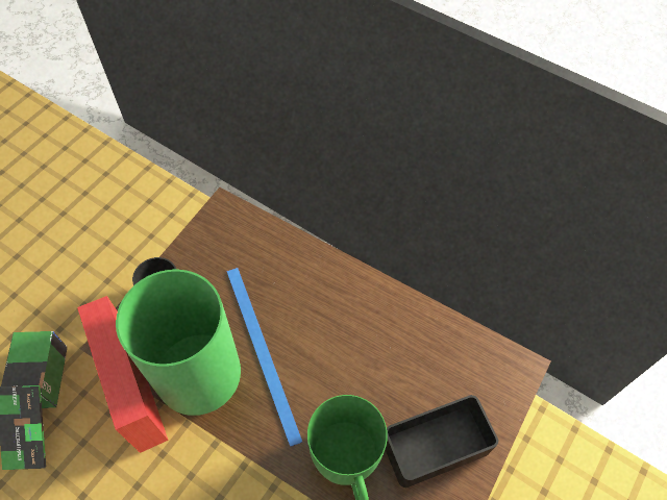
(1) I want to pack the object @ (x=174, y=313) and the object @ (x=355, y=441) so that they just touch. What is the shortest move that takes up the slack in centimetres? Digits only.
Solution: 12
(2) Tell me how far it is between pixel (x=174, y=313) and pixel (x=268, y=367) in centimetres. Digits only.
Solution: 14
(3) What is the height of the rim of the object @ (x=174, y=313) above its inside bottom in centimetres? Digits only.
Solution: 18
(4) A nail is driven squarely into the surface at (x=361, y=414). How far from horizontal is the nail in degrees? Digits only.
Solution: 4
